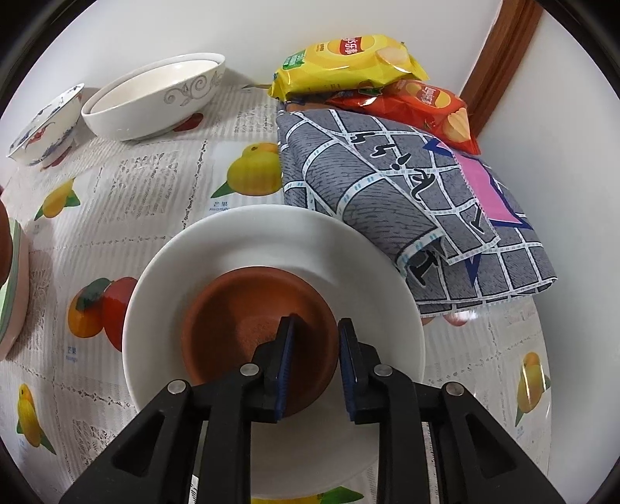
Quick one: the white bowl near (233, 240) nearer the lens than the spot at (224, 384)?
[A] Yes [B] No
[B] No
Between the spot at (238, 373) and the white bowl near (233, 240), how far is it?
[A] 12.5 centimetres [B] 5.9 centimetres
[B] 5.9 centimetres
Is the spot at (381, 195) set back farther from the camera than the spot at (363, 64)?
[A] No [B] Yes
[A] No
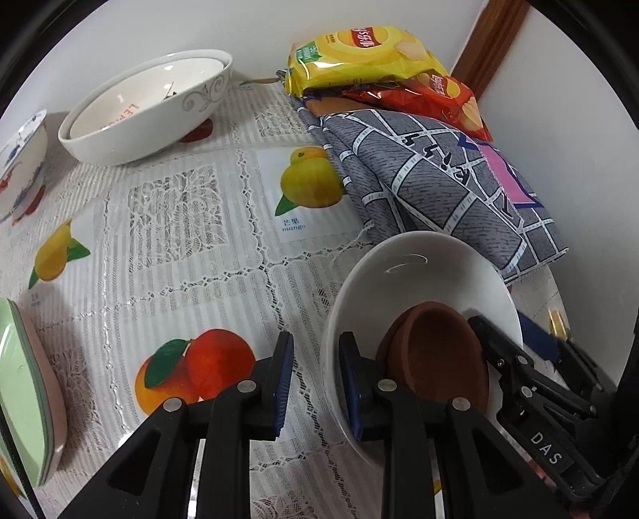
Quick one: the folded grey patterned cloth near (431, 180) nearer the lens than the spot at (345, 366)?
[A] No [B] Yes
[A] No
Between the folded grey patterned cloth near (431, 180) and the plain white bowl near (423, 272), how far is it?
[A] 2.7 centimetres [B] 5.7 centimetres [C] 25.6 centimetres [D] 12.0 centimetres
[B] 5.7 centimetres
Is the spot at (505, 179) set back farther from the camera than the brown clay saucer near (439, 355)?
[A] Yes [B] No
[A] Yes
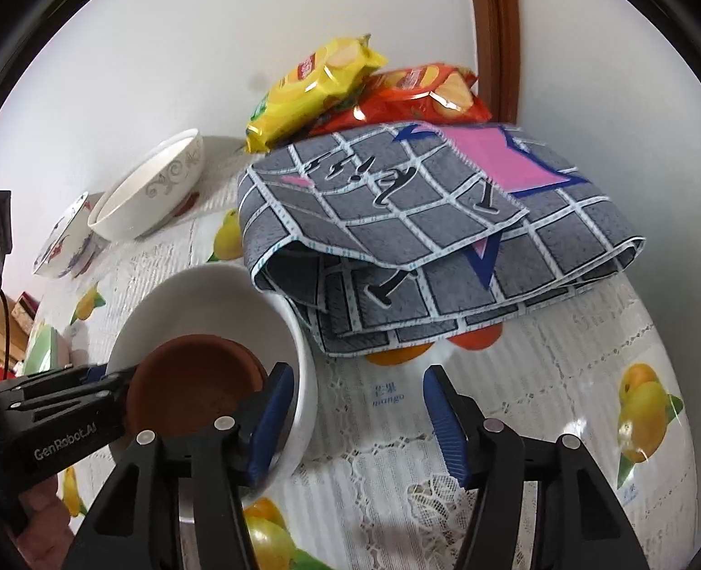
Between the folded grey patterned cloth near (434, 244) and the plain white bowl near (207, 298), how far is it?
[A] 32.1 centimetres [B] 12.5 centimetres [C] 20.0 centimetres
[B] 12.5 centimetres
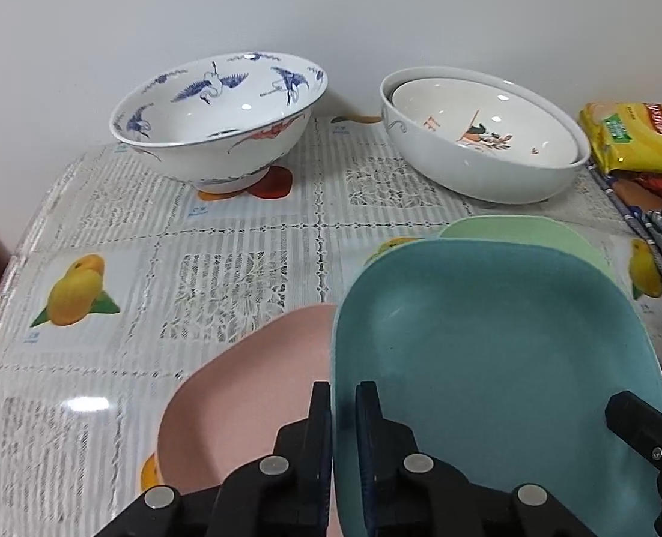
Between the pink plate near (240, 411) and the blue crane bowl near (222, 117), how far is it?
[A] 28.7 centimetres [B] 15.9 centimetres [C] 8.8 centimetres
[A] 28.7 centimetres
